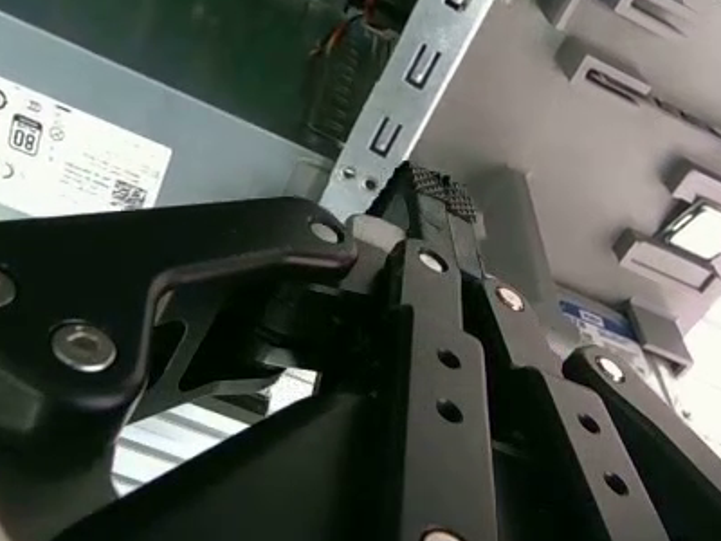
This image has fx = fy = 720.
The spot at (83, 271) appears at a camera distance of 82 mm.
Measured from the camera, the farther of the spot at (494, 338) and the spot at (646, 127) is the spot at (646, 127).
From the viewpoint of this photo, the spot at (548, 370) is 110 mm away.
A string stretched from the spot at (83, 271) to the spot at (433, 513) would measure 47 mm.
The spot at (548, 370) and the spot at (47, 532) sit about 73 mm from each other.
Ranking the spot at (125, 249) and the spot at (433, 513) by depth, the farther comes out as the spot at (125, 249).
